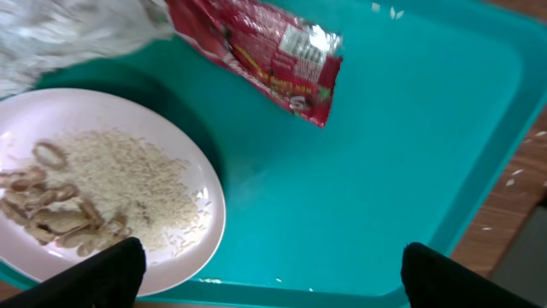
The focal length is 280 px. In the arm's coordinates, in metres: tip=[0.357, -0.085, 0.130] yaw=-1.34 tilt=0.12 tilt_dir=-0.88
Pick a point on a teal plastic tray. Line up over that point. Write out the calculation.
Teal plastic tray: pixel (367, 185)
Where the gripper would land: (255, 132)
Gap right in the image ≈ 0.099 m
Gap up in the image ≈ -0.052 m
Image right, in the arm's axes = (cos(yaw), sin(yaw)) = (cos(-1.34), sin(-1.34)) = (0.229, -0.973)
Image up, in the arm's axes = (-sin(yaw), cos(yaw)) = (0.973, 0.229)
Move = gap right · image right + gap up · image up = 0.099 · (0.229, -0.973) + (-0.052) · (0.973, 0.229) = (-0.028, -0.108) m
Goal = tip + move = (0.357, -0.085) + (-0.028, -0.108) = (0.329, -0.193) m
Length of the move = √((-0.028)² + (-0.108)²) = 0.112 m
Lined up to begin with (within 0.02 m)? 0.112 ≥ 0.02, so no
